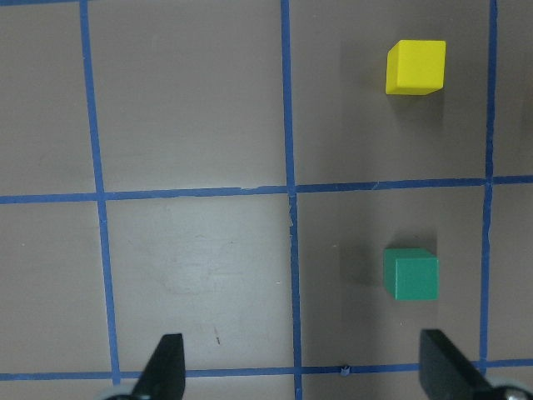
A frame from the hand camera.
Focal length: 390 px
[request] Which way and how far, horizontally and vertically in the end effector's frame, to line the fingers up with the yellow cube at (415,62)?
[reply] right 145 mm and up 179 mm
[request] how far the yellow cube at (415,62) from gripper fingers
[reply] 357 mm
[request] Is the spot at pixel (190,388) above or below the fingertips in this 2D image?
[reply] below
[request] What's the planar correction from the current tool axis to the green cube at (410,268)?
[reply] right 150 mm and down 50 mm
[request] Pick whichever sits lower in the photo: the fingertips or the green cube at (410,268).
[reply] the fingertips
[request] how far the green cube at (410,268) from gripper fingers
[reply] 320 mm
